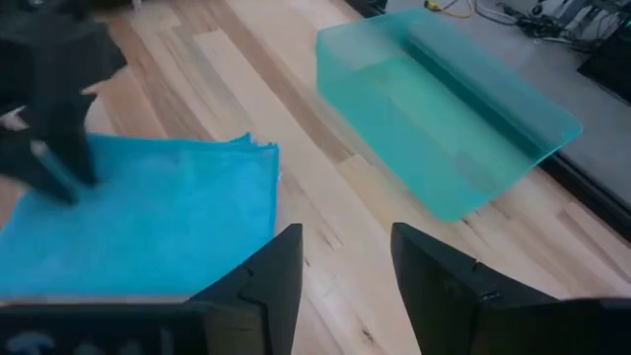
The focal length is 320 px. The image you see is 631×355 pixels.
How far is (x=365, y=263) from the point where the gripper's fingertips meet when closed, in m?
0.186

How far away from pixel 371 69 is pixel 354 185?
0.197 meters

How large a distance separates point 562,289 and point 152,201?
1.270 ft

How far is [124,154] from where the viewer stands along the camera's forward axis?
0.302 metres

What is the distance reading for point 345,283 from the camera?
0.890ft

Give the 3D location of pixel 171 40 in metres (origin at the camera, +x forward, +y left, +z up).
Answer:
(0.412, 0.189, 0.180)

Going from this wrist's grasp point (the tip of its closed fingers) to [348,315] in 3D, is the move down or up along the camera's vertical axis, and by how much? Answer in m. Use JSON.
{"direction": "down", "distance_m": 0.091}

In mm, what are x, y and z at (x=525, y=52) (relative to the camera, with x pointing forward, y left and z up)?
(2241, -1488, 897)

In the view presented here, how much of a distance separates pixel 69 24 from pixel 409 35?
408 mm

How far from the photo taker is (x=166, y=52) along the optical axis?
0.399m

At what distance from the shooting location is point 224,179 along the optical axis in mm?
304

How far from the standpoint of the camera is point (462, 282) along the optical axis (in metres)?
0.064

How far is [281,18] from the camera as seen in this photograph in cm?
48.0

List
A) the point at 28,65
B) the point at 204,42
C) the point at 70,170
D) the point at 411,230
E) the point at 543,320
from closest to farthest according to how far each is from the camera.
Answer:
the point at 543,320
the point at 411,230
the point at 28,65
the point at 70,170
the point at 204,42

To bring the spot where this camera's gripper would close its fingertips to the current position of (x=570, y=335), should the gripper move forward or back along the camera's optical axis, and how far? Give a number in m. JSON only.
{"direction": "back", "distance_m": 0.070}

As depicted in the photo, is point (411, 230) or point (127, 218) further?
point (127, 218)

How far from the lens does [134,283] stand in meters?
0.241

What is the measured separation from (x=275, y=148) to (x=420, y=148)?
0.145 metres

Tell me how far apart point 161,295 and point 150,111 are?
0.199 metres

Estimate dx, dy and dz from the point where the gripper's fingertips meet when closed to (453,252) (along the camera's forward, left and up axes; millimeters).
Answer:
(-30, -23, 0)

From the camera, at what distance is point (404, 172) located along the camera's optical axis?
332 mm

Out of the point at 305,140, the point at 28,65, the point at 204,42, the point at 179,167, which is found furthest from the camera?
the point at 204,42

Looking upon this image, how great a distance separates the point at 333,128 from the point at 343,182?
7.5cm

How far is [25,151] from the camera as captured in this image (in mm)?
215

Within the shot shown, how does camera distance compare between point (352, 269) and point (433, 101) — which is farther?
point (433, 101)

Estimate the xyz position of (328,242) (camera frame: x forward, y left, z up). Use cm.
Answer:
(29.0, -1.2, -5.7)

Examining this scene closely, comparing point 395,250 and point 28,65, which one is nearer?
point 395,250
